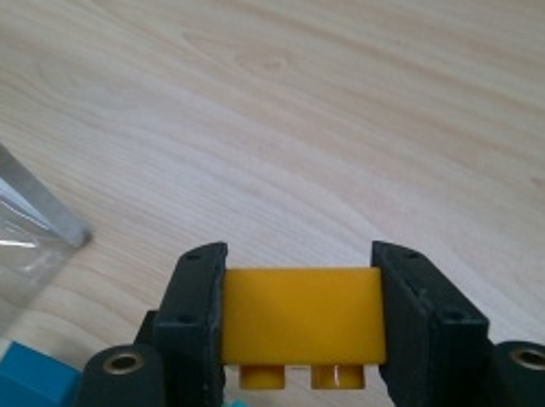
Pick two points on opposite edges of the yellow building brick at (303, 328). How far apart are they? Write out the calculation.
True size ≈ 1.9 cm
Edges: (303, 268), (303, 364)
Size in the image = 364 - 268 = 96 px
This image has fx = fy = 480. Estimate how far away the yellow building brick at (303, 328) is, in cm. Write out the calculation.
Distance from the camera = focal length * true size / size in the image = 480 * 1.9 / 96 = 9.5 cm
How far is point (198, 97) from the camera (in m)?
0.27
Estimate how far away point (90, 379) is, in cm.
6.7
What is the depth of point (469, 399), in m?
0.08
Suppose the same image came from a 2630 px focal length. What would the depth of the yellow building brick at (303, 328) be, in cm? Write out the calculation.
Distance from the camera = focal length * true size / size in the image = 2630 * 1.9 / 96 = 52.1 cm
